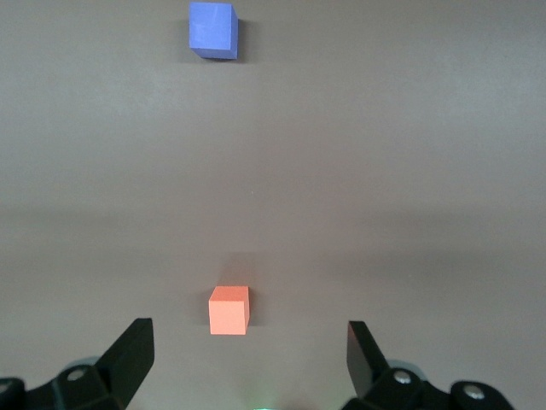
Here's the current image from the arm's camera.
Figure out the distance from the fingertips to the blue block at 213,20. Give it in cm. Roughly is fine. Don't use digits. Forty-four centimetres
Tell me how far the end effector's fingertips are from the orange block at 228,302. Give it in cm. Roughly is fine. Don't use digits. Forty-one centimetres
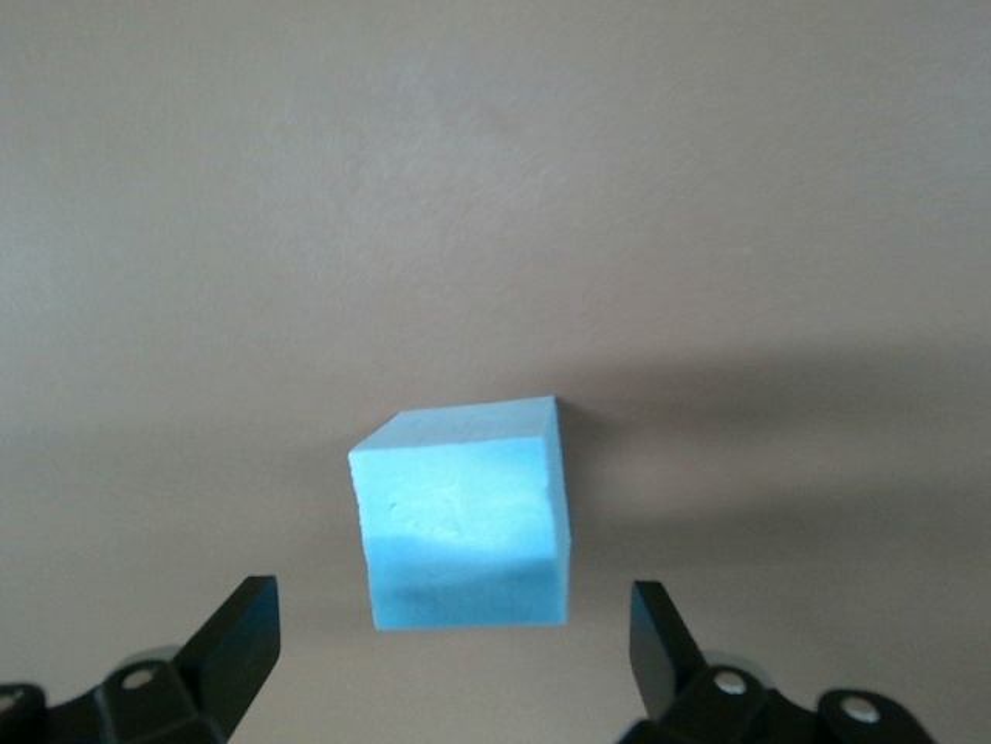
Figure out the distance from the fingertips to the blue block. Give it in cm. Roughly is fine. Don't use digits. Three centimetres
